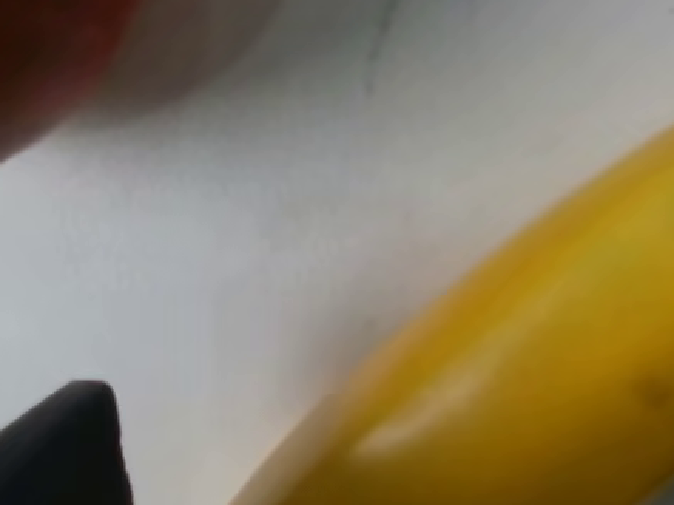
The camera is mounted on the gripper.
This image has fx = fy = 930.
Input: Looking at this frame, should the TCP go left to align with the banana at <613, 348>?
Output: No
